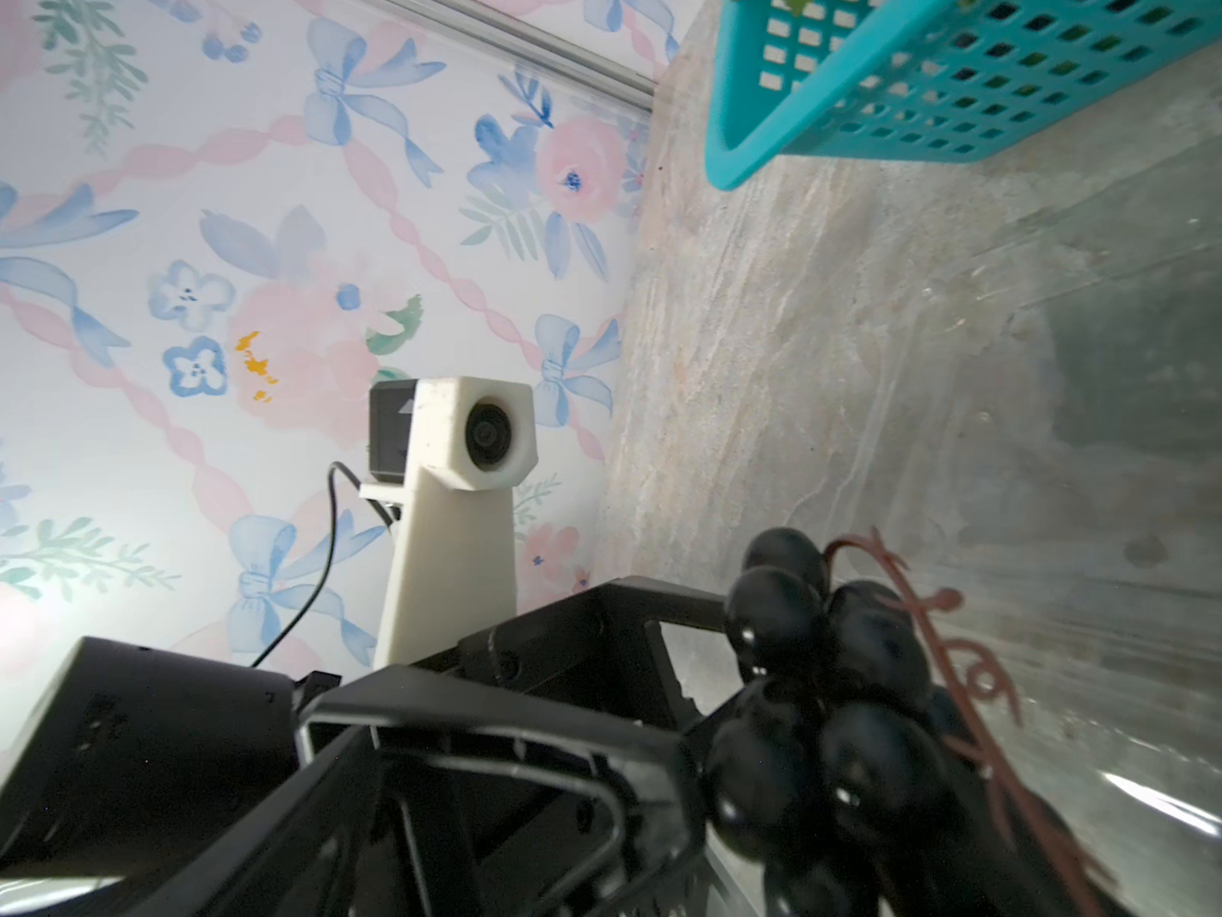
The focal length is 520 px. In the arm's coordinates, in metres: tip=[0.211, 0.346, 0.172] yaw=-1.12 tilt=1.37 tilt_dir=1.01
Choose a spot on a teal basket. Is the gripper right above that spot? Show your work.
Teal basket: at (905, 76)
Spot straight below the gripper: (1193, 765)
Gap right in the image ≈ 0.047 m (as if seen from straight overhead; perspective puts the point's pixel left of the landing spot)
Gap up in the image ≈ 0.177 m
Image right, in the arm's axes = (cos(yaw), sin(yaw)) = (cos(-1.12), sin(-1.12)) = (0.436, -0.900)
Image up, in the arm's axes = (-sin(yaw), cos(yaw)) = (0.900, 0.436)
Move = gap right × image right + gap up × image up = 0.047 × (0.436, -0.900) + 0.177 × (0.900, 0.436) = (0.180, 0.035) m
Goal = tip + move = (0.211, 0.346) + (0.180, 0.035) = (0.391, 0.381) m
Distance to move = √(0.180² + 0.035²) = 0.183 m
Lined up (within 0.02 m)? 0.183 ≥ 0.02, so no
